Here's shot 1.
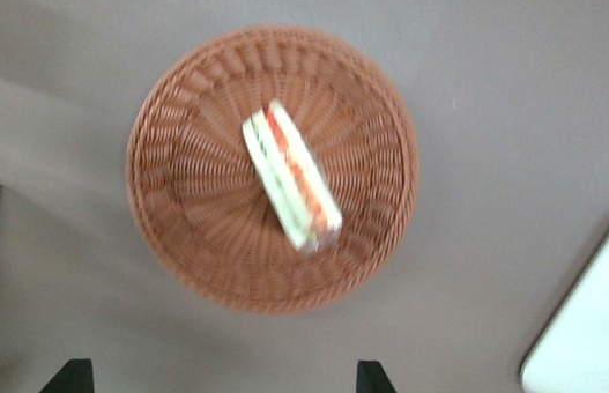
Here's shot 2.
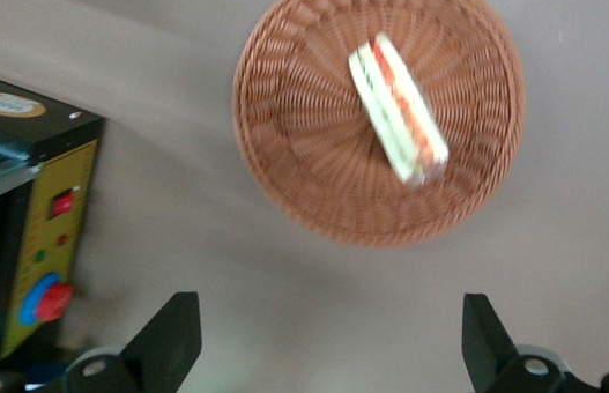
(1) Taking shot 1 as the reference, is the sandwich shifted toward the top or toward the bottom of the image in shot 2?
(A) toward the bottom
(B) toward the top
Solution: B
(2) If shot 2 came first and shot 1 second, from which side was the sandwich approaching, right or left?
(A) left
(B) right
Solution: B
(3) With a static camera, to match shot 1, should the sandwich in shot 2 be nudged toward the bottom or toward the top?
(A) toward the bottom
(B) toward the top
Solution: A
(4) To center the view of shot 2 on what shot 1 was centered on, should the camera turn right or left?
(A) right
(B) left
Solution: A
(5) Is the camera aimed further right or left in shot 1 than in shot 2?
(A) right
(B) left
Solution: A
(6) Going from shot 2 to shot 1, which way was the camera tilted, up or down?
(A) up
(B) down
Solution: A
